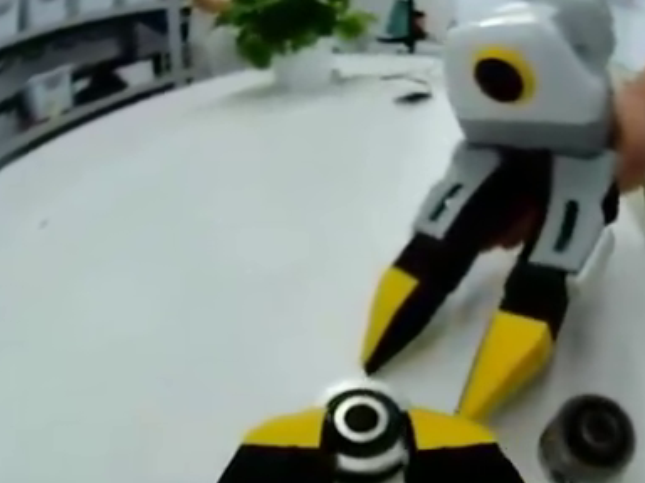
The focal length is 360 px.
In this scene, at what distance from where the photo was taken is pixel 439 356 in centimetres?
16.3

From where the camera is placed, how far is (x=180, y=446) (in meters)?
0.130

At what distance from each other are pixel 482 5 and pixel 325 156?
5083 millimetres

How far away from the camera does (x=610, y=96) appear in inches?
4.43

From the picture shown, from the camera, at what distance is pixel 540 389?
0.136 metres

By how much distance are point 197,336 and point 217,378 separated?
33 mm

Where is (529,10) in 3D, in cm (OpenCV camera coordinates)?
(8.4, -9.8, 10.8)

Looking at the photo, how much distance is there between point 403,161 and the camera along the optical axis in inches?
14.67

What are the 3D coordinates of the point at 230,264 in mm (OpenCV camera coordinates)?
(-63, 15, 239)

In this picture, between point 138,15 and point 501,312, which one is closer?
point 501,312

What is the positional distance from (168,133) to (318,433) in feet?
1.977

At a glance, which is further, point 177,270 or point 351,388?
point 177,270

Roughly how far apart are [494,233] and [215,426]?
16.7 centimetres

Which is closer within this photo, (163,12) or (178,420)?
(178,420)

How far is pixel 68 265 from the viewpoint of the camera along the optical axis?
9.92 inches

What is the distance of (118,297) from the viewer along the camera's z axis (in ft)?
0.707

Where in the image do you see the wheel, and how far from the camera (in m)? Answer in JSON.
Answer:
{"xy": [367, 430], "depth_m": 0.117}

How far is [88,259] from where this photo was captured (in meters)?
0.257
